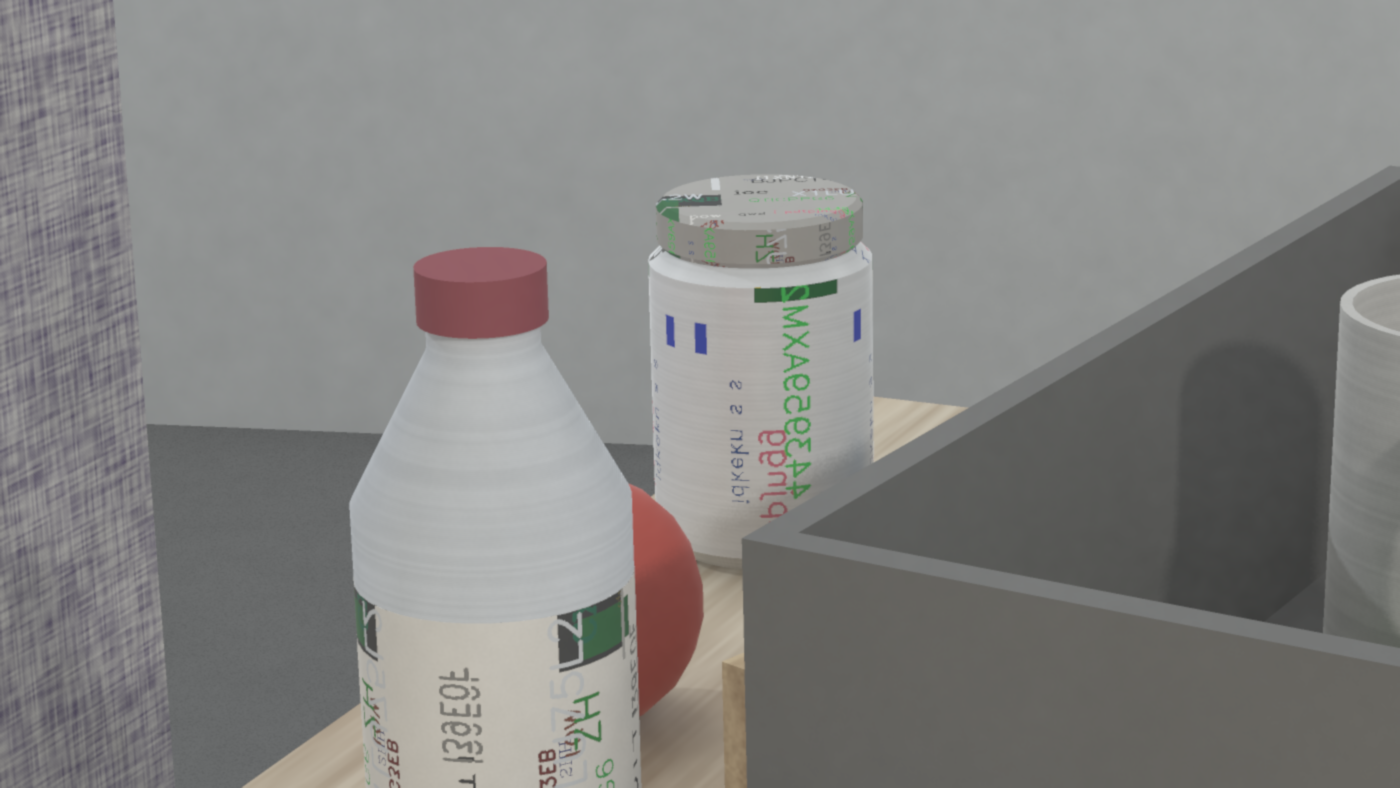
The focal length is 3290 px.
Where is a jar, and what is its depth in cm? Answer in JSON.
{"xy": [757, 352], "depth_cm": 103.9}
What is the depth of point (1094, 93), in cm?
317.6
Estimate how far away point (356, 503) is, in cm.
74.8
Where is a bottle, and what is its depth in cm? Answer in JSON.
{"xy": [493, 556], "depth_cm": 72.7}
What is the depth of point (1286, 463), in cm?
100.3
